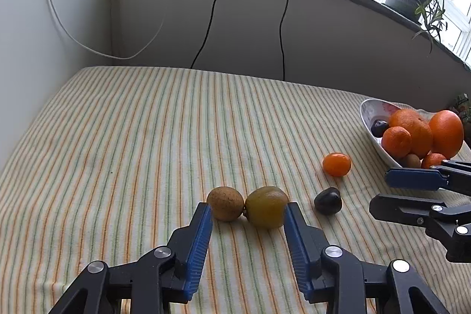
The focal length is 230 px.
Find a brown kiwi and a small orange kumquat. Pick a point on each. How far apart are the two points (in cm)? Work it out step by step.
Brown kiwi: at (225, 203), depth ≈ 15.6 cm
Small orange kumquat: at (336, 164), depth ≈ 21.5 cm
Difference across the image ≈ 10.5 cm
Depth difference = 21.5 − 15.6 = 5.9 cm
Total distance = √(difference across the image² + depth difference²) = √(10.5² + 5.9²) = 12.0 cm
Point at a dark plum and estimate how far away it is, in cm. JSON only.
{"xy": [328, 200], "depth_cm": 17.8}
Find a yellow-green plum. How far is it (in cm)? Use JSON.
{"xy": [266, 207], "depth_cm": 15.5}
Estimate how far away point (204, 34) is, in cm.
43.1
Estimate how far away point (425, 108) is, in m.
0.679
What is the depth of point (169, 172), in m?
0.185
